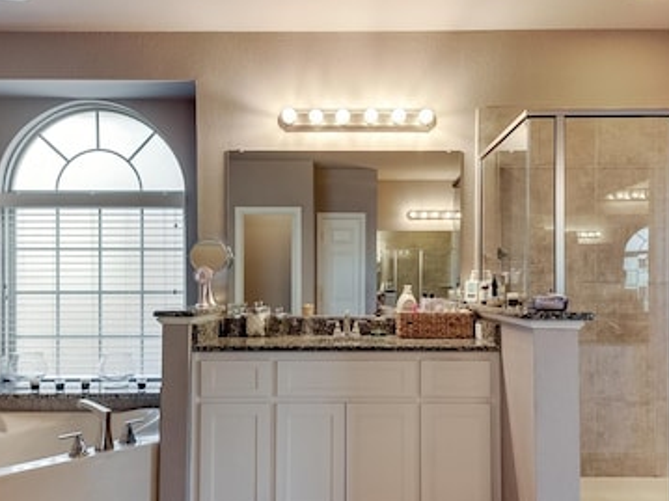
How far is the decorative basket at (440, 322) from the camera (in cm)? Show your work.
Edge pixels: (395, 324), (474, 324)
Actual size ≈ 37.2 cm
Size in pixels = 474 - 395 = 79 px
Focal length ≈ 540 px
Distance = focal length · actual size / size in pixels = 540 · 37.2 / 79 = 254.3 cm
